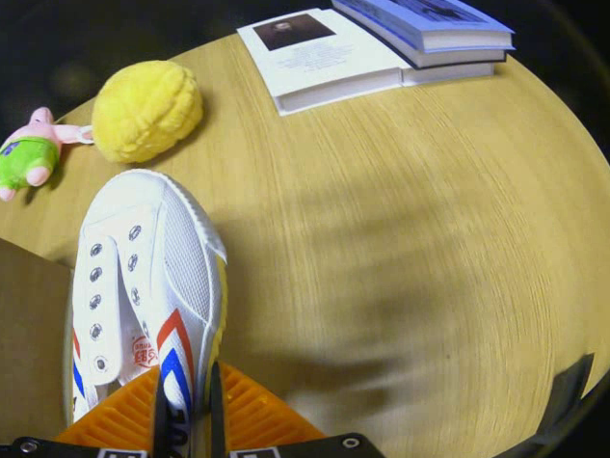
The image puts the yellow plush ball seen at (146,112) at a depth of 0.31 m.
The distance between the camera and the wooden table seen at (433,265) comes out to 0.26 m.
The depth of the white canvas shoe seen at (144,285) is 0.12 m.
Seen from the camera, the point at (311,354) lies at a depth of 0.24 m.
Between the yellow plush ball seen at (146,112) and the white canvas shoe seen at (144,285), the distance is 0.29 m.
